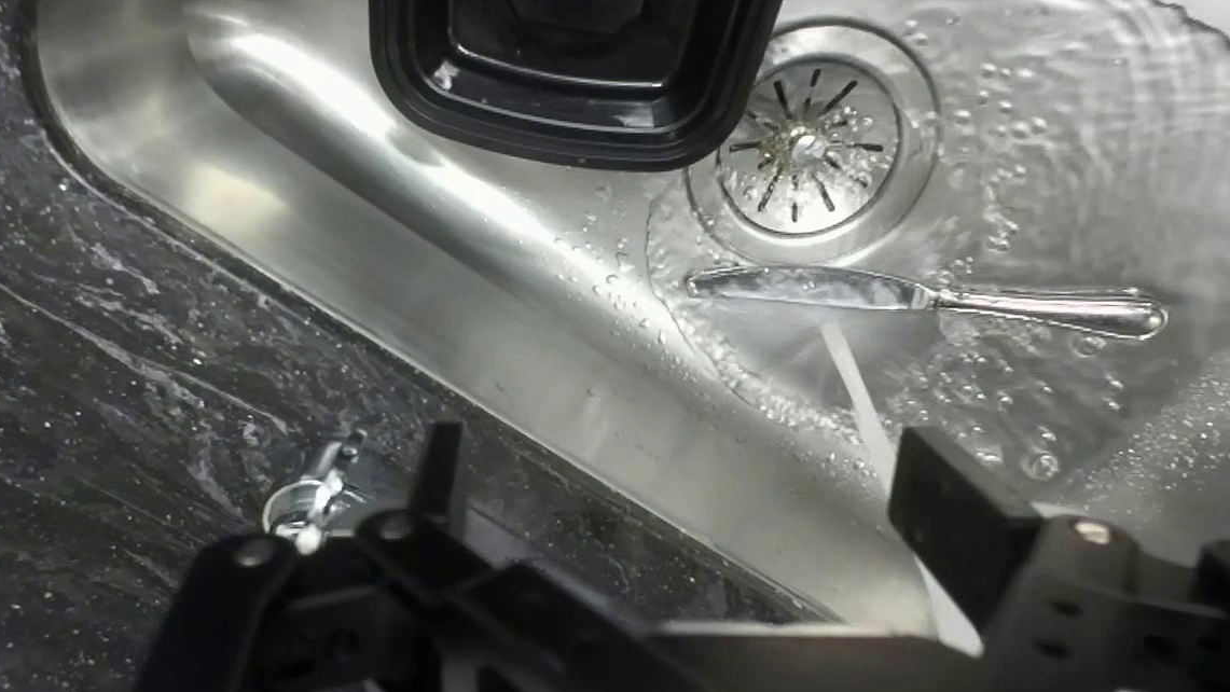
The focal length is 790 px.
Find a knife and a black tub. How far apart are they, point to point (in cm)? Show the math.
Knife: at (810, 284), depth ≈ 39.6 cm
Black tub: at (540, 138), depth ≈ 32.2 cm
Offset across the image ≈ 14.5 cm
Depth offset = 39.6 - 32.2 = 7.4 cm
Total distance = √(offset across the image² + depth offset²) = √(14.5² + 7.4²) = 16.3 cm
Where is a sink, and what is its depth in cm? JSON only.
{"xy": [454, 320], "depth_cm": 32.6}
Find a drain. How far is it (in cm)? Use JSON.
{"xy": [810, 142], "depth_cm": 36.4}
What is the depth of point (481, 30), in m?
0.344
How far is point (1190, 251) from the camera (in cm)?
36.6
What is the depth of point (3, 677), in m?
0.254
